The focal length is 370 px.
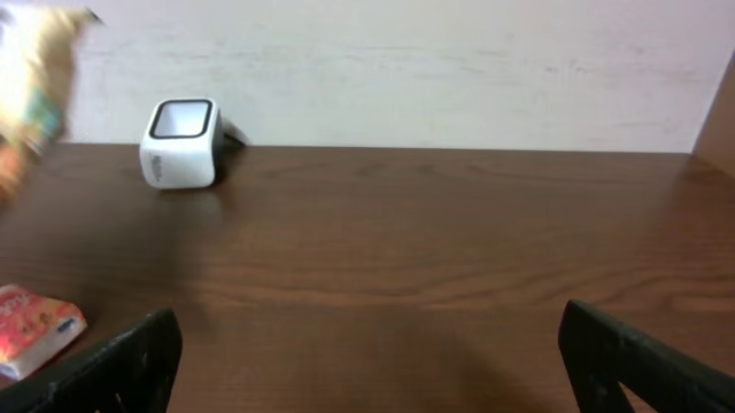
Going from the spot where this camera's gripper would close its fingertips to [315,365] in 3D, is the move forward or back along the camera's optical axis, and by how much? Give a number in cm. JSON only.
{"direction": "forward", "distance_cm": 17.0}

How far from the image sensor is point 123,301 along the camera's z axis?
1.040ft

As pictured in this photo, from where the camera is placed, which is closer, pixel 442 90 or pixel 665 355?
pixel 665 355

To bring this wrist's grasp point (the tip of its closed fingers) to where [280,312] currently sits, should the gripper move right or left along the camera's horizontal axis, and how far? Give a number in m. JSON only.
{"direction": "left", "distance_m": 0.068}

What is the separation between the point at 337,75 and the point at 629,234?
418 mm

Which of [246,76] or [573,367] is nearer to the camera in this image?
[573,367]

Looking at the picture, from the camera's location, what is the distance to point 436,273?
0.35 m

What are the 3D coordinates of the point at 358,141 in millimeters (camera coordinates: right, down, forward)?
(-8, -100, 591)

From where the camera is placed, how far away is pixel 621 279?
1.113 ft

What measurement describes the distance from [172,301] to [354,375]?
17.2 cm

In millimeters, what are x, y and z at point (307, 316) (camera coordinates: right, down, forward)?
(-46, 91, 303)

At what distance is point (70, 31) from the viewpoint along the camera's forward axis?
0.25m

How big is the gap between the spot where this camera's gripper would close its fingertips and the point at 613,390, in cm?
5.7

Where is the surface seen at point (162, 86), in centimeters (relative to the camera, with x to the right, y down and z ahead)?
(-30.2, -17.8, 55.4)

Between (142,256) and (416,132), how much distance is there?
403mm

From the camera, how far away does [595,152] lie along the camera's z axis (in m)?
0.59

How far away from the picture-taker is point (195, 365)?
0.26m

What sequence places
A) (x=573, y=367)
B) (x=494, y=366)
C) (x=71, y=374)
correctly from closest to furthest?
(x=71, y=374) → (x=573, y=367) → (x=494, y=366)

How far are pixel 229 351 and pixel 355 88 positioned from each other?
40.1 cm

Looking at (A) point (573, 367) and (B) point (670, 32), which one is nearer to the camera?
(A) point (573, 367)

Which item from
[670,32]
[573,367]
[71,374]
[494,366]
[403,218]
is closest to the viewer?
[71,374]

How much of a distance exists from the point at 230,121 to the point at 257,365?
0.42m

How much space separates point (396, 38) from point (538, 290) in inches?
14.70

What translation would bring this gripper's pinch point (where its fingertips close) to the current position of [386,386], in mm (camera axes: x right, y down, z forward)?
(15, 88, 157)

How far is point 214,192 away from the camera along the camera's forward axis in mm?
474

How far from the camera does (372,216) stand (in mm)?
428

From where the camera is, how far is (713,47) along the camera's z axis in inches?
19.93
